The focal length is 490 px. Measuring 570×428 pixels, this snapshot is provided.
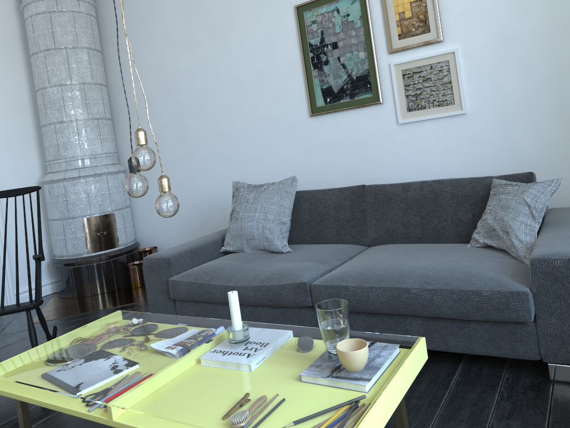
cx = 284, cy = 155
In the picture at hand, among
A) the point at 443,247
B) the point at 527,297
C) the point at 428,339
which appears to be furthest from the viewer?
the point at 443,247

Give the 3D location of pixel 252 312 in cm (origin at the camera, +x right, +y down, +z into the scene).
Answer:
(-17, 82, 257)

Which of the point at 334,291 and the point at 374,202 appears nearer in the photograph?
the point at 334,291

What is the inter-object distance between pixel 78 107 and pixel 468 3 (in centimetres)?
321

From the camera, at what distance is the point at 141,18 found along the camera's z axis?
442 centimetres

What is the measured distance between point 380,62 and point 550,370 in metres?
2.06

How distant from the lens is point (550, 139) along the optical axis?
2.80 m

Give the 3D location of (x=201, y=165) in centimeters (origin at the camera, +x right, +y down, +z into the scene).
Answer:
(-72, 8, 420)

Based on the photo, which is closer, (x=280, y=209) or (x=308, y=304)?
(x=308, y=304)

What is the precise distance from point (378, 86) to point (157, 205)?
7.01ft

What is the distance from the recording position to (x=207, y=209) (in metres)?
4.21

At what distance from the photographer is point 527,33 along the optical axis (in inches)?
110

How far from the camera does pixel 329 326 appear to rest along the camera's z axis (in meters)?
1.40

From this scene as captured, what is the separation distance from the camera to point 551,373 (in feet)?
6.09

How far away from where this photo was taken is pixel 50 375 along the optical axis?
8.38 m

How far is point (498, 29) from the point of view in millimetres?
2885

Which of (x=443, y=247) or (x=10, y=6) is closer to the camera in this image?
(x=443, y=247)

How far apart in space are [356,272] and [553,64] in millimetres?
1636

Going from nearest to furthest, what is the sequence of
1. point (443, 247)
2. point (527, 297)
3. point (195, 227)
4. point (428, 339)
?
point (527, 297)
point (428, 339)
point (443, 247)
point (195, 227)

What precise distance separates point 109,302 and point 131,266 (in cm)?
40

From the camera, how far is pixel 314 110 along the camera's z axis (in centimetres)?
356

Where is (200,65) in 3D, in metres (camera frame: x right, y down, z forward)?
(-0.71, -0.75, 4.11)

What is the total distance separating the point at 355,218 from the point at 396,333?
3.15ft
